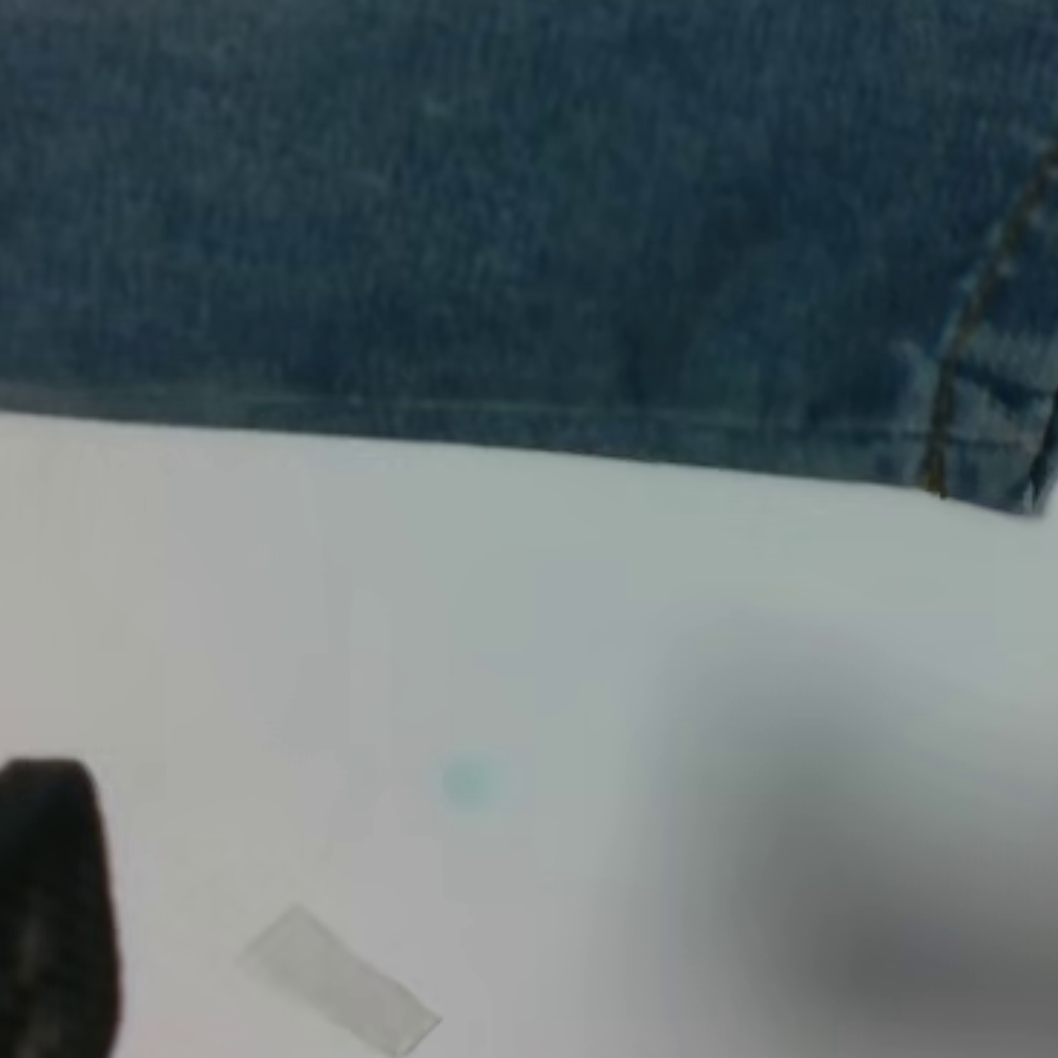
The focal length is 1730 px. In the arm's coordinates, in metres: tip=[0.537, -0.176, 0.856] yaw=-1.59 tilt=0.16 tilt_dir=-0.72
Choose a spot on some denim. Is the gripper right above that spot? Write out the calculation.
Denim: at (702, 99)
Where the gripper would land: (654, 419)
Error right in the image: about 0.007 m
Error up in the image: about 0.044 m
Image right, in the arm's axes = (cos(yaw), sin(yaw)) = (cos(-1.59), sin(-1.59)) = (-0.019, -1.000)
Image up, in the arm's axes = (-sin(yaw), cos(yaw)) = (1.000, -0.019)
Move = error right * image right + error up * image up = 0.007 * (-0.019, -1.000) + 0.044 * (1.000, -0.019) = (0.044, -0.008) m
Target = tip + move = (0.537, -0.176) + (0.044, -0.008) = (0.581, -0.184) m
Length of the move = sqrt(0.044^2 + (-0.008)^2) = 0.045 m
Lined up (within 0.02 m)? 0.045 >= 0.02, so no
